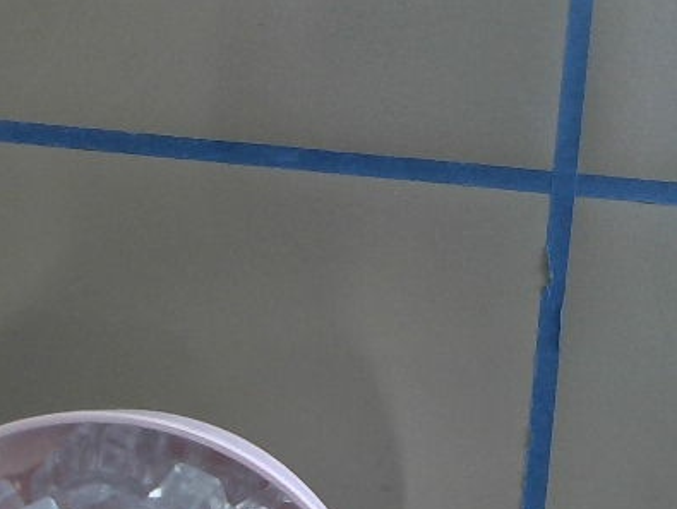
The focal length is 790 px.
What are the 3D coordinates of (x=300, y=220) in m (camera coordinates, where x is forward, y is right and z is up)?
(0.351, -0.017, 0.015)

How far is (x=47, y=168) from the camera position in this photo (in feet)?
1.172

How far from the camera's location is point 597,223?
34.3 cm

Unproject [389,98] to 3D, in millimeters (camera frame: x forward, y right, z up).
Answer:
(347, 23, 69)

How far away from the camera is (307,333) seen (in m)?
0.352

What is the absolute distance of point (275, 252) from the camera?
1.155ft

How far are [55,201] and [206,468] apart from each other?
0.142 meters

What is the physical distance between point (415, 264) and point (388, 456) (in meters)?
0.084

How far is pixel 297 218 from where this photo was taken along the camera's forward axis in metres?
0.351

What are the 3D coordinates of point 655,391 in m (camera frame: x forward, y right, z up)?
(0.344, 0.135, -0.058)

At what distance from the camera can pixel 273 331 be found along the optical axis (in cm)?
35.3

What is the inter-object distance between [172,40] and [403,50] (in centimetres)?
10.4

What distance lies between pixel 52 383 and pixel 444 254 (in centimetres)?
18.5

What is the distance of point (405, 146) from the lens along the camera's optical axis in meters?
0.347

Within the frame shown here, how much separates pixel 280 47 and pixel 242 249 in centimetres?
9.2

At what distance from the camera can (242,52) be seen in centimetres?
35.0

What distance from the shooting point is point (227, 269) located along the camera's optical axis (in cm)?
35.3

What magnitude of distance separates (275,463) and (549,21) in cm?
21.7
